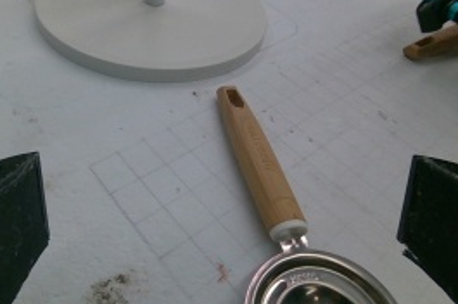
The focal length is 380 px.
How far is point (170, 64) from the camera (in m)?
0.282
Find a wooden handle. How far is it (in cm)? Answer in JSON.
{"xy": [282, 218], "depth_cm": 19.2}
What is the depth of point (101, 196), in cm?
21.1
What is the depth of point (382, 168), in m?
0.250
